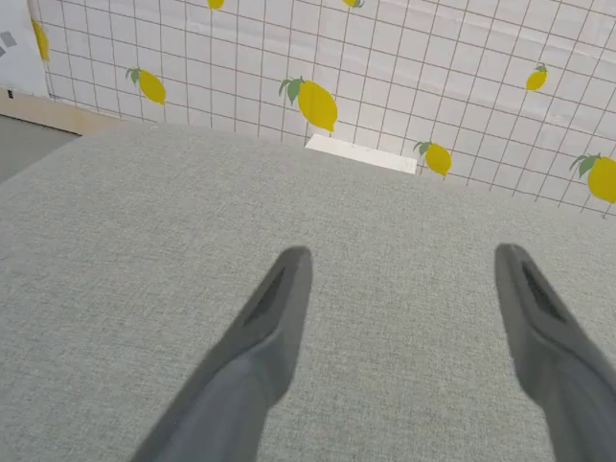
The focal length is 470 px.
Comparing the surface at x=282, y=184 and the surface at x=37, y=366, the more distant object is the surface at x=282, y=184.
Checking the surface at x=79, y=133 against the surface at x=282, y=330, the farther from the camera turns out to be the surface at x=79, y=133.
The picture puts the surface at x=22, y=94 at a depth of 43.5 inches.
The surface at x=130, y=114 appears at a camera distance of 41.8 inches.
